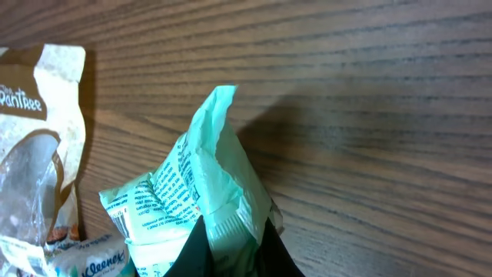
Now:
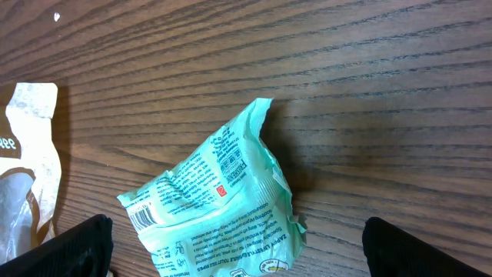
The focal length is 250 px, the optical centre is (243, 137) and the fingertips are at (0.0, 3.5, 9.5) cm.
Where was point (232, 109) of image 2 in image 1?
[263, 85]
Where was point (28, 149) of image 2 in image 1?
[55, 112]
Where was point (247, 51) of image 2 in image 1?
[286, 27]
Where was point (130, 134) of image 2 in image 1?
[156, 103]
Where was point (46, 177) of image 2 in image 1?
[71, 140]
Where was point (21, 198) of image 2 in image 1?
[46, 159]
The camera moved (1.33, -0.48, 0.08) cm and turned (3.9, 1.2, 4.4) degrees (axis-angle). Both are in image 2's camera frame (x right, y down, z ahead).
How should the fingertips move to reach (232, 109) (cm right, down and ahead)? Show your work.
Same point in image 1: (263, 85)
Lens distortion: small
Corrected for the turn = (263, 85) rotated by (-3.9, -1.2, -4.4) degrees = (254, 101)
Shift in x = 254 - 232 = 22 px
Pixels from centre = 254 - 243 = 11 px
Depth = (focal length * move right - pixels from centre * move ahead) / shift = (250 * 1.33 - 11 * 0.08) / 22 = (332.5 - 0.88) / 22 = 331.62 / 22 = 15.1 cm
Right of the camera = (x - centre x) * depth / focal length = (232 - 243) * 15.1 / 250 = -0.7 cm
Down from the camera = (y - centre y) * depth / focal length = (109 - 137) * 15.1 / 250 = -1.7 cm
From the fingertips = (right, down, depth) - fingertips = (-0.7, -1.7, 15.1) - (0.0, 3.5, 9.5) = (-0.7, -5.2, 5.6) cm
Between the fingers? no
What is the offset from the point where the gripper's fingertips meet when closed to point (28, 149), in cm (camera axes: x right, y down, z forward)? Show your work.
Same point in image 1: (55, 112)
Lens distortion: small
Corrected for the turn = (55, 112) rotated by (-3.9, -1.2, -4.4) degrees = (46, 144)
Shift in x = 46 - 28 = 18 px
Pixels from centre = 46 - 243 = -197 px
Depth = (focal length * move right - pixels from centre * move ahead) / shift = (250 * 1.33 - (-197) * 0.08) / 18 = (332.5 - (-15.76)) / 18 = 348.26 / 18 = 19.3 cm
Right of the camera ~ -16.8 cm
Down from the camera ~ 1.0 cm
From the fingertips = (right, down, depth) - fingertips = (-16.8, 1.0, 19.3) - (0.0, 3.5, 9.5) = (-16.8, -2.5, 9.8) cm
Between the fingers? no
